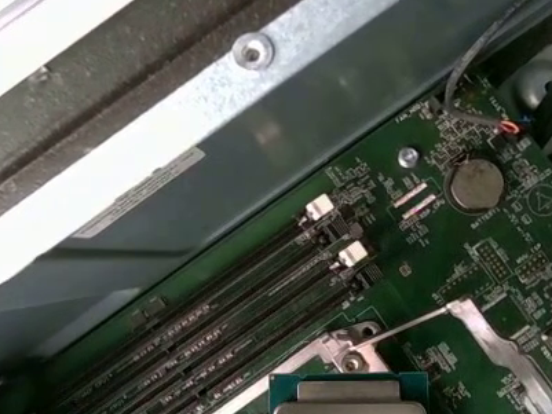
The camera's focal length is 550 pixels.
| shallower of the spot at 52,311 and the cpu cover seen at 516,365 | spot at 52,311 |
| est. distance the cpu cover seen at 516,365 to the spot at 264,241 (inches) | 4.2 |
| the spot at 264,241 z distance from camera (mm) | 212 |
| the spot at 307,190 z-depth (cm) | 21.2 |
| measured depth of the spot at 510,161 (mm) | 207 |
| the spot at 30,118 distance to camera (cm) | 6.6 |
